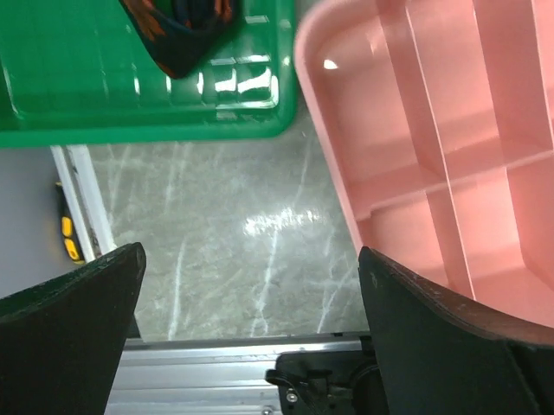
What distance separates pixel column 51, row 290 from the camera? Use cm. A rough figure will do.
It's 9 cm away.
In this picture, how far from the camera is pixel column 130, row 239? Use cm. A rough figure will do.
I'd say 33 cm.
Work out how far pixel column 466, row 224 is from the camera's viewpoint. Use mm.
Pixel column 466, row 224 sits about 298 mm away.
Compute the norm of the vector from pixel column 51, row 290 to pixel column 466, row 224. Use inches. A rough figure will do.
That's roughly 11 in.
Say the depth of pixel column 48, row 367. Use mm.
The camera is 83 mm from pixel column 48, row 367.
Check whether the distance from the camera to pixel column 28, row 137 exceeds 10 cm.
yep
